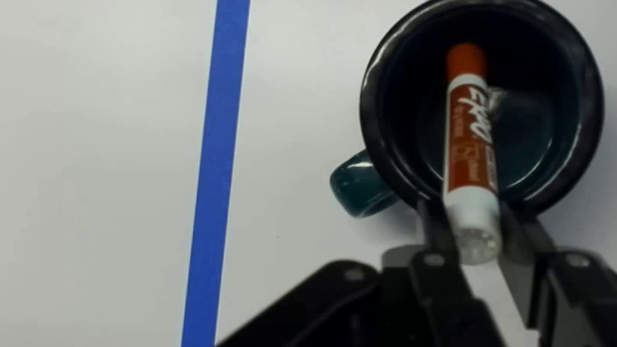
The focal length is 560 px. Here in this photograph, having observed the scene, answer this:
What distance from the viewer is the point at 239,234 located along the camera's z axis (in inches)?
14.36

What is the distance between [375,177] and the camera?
10.85 inches

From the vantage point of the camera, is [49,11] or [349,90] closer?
[349,90]

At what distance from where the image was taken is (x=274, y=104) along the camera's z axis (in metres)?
0.358

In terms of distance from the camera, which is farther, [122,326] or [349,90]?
[122,326]

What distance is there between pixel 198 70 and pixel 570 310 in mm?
316

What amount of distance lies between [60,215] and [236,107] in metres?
0.152

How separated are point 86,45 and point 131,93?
50 mm

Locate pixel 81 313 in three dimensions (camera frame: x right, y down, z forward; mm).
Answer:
(-155, 97, 404)

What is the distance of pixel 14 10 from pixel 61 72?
0.062 meters

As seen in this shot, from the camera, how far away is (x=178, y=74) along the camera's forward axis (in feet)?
1.253

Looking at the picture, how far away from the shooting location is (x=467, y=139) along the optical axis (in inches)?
7.62

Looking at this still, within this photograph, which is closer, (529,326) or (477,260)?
(529,326)

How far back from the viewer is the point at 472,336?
3.59 inches

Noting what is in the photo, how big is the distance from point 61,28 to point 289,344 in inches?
14.96

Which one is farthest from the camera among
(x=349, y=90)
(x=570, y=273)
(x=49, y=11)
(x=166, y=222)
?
(x=49, y=11)

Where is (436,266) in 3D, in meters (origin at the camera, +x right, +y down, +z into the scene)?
(0.029, 0.021, 0.123)

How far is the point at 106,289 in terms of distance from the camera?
0.397m

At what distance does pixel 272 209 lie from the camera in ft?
1.173

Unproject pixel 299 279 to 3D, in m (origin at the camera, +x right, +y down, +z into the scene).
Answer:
(-0.005, 0.067, 0.351)

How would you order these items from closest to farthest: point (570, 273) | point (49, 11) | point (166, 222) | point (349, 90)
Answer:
point (570, 273)
point (349, 90)
point (166, 222)
point (49, 11)

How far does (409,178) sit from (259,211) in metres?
0.143

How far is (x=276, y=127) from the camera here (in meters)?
0.358
